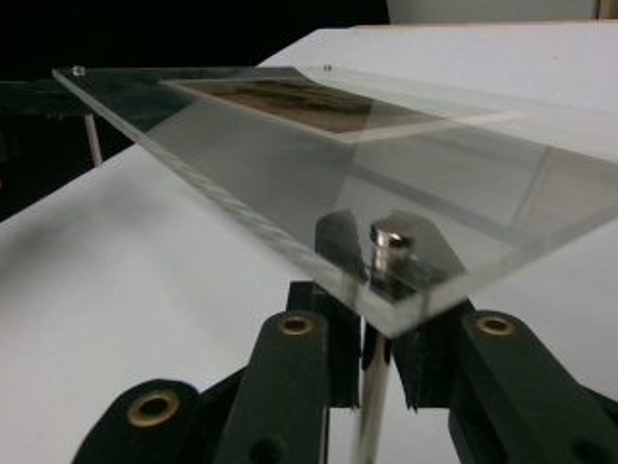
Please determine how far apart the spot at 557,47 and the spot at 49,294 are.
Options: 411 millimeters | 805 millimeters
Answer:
411 millimeters
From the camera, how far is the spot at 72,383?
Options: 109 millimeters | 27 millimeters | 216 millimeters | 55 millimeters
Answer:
216 millimeters
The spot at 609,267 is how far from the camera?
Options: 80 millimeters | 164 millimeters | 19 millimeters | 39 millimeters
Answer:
164 millimeters
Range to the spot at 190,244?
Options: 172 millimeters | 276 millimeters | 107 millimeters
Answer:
276 millimeters
